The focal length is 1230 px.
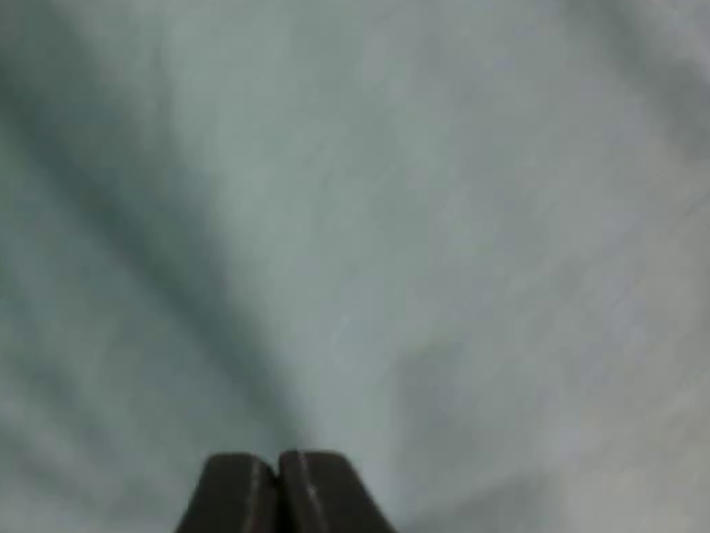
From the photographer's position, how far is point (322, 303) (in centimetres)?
28.7

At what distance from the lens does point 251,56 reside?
291 millimetres

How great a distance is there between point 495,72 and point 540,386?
0.243 ft

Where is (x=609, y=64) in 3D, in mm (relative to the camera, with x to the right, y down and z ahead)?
(59, -48, 296)

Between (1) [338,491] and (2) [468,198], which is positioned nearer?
(1) [338,491]

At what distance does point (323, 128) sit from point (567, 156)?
5.7cm

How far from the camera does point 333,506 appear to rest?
10.3cm

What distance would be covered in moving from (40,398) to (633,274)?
0.140 metres

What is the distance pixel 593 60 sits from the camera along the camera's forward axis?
11.66 inches

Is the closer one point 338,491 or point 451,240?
point 338,491

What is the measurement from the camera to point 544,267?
0.958 ft

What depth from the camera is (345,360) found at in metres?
0.286

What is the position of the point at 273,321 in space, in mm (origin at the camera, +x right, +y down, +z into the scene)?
(-19, 13, 286)

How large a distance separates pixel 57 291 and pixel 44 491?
0.046 metres

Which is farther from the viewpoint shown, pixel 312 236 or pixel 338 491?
pixel 312 236

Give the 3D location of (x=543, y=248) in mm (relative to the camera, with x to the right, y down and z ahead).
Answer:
(43, -4, 292)

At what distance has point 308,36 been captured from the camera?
11.56 inches

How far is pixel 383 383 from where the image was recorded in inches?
11.29

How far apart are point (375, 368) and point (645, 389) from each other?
6.1cm

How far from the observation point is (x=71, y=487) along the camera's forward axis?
27.9 cm

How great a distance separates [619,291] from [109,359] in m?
0.119
